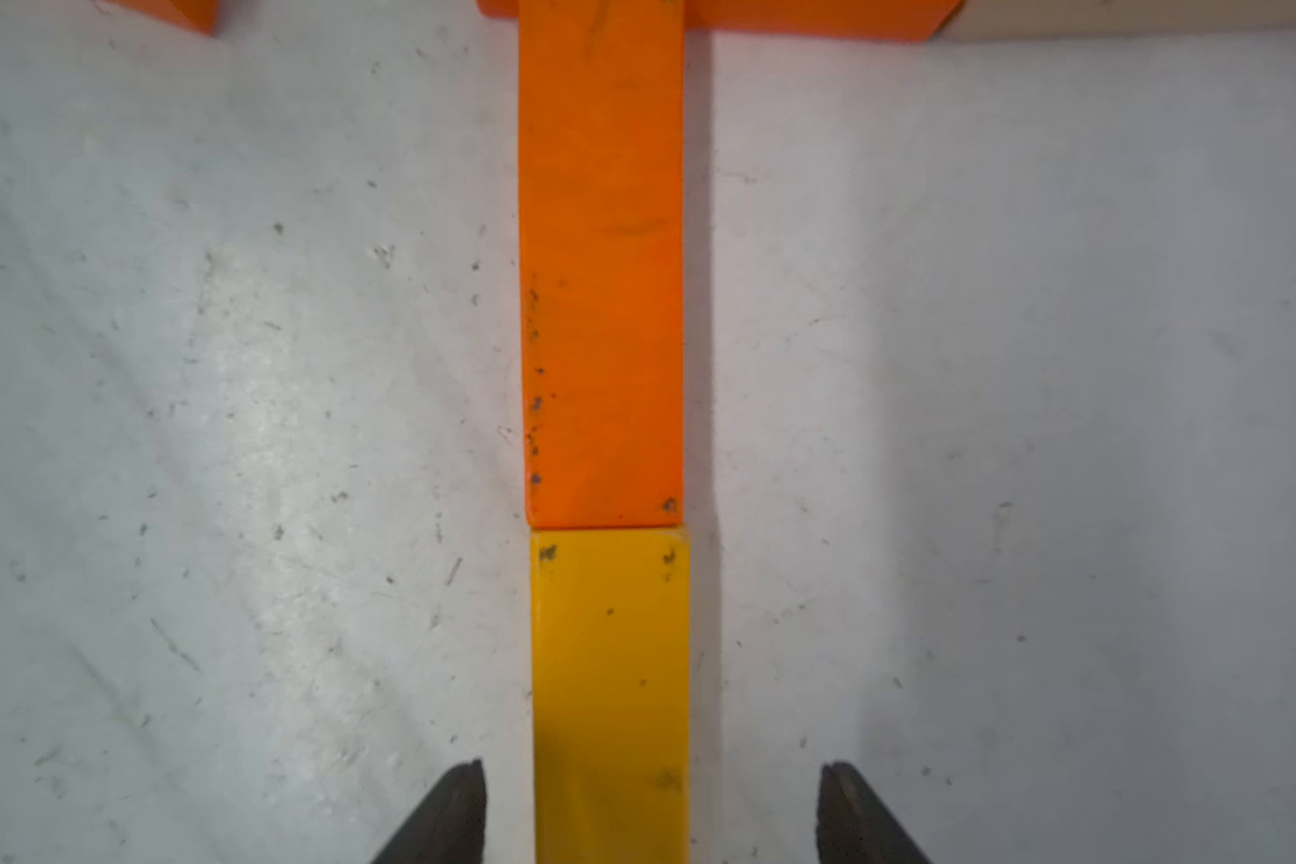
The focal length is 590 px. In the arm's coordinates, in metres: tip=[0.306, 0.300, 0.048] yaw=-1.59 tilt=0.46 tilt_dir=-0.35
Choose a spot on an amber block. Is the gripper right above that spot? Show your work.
Amber block: at (611, 735)
Spot straight below the gripper: (639, 751)
Error right in the image ≈ -0.005 m
Error up in the image ≈ 0.003 m
Image right, in the arm's axes = (cos(yaw), sin(yaw)) = (cos(-1.59), sin(-1.59)) = (-0.019, -1.000)
Image up, in the arm's axes = (-sin(yaw), cos(yaw)) = (1.000, -0.019)
Move = error right * image right + error up * image up = -0.005 * (-0.019, -1.000) + 0.003 * (1.000, -0.019) = (0.003, 0.005) m
Goal = tip + move = (0.306, 0.300) + (0.003, 0.005) = (0.309, 0.305) m
Distance to move = sqrt(0.003^2 + 0.005^2) = 0.006 m
Lined up (within 0.02 m)? 0.006 < 0.02, so yes
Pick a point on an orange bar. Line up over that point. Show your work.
Orange bar: at (605, 244)
Spot straight below the gripper: (639, 751)
Error right in the image ≈ -0.007 m
Error up in the image ≈ 0.085 m
Image right, in the arm's axes = (cos(yaw), sin(yaw)) = (cos(-1.59), sin(-1.59)) = (-0.019, -1.000)
Image up, in the arm's axes = (-sin(yaw), cos(yaw)) = (1.000, -0.019)
Move = error right * image right + error up * image up = -0.007 * (-0.019, -1.000) + 0.085 * (1.000, -0.019) = (0.085, 0.005) m
Goal = tip + move = (0.306, 0.300) + (0.085, 0.005) = (0.391, 0.305) m
Distance to move = sqrt(0.085^2 + 0.005^2) = 0.085 m
Already lined up (within 0.02 m)? 0.085 >= 0.02, so no
